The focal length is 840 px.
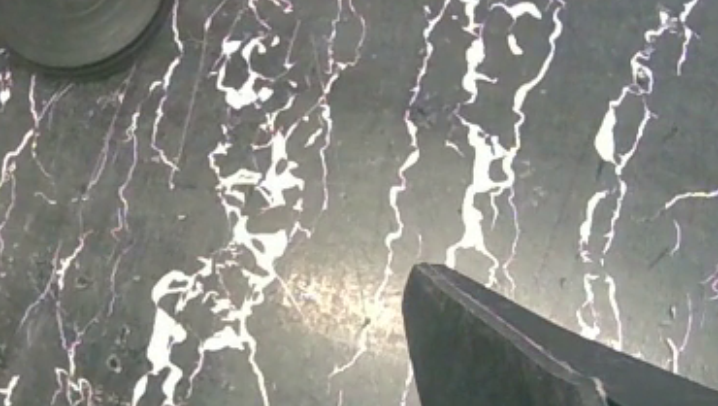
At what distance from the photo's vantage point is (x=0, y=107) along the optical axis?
44.5 cm

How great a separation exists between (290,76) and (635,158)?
17.3cm

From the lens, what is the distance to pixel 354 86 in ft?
1.474

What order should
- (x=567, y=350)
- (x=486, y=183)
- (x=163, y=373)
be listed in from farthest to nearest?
1. (x=486, y=183)
2. (x=163, y=373)
3. (x=567, y=350)

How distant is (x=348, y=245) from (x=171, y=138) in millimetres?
109

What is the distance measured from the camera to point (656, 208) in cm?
43.5

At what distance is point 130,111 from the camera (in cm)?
44.5

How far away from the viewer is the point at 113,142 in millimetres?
440

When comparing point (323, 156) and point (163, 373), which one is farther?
point (323, 156)

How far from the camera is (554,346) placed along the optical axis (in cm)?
10.9

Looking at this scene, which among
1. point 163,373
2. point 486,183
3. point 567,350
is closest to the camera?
point 567,350

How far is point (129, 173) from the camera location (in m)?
0.436

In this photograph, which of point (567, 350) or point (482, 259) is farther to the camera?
point (482, 259)

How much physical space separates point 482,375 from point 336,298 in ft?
1.000

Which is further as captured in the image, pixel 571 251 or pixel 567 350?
pixel 571 251

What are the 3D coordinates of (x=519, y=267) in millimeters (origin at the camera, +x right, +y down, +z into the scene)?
(73, 30, 426)

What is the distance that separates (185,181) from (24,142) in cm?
9.5

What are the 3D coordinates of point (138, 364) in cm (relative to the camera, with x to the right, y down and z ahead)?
(-11.0, 8.1, 41.1)

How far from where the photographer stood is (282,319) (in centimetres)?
41.8

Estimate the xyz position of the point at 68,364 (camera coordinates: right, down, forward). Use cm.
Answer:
(-14.7, 8.2, 41.0)

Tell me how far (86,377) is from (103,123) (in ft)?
0.447

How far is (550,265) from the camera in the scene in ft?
1.401

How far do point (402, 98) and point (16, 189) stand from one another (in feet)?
0.696
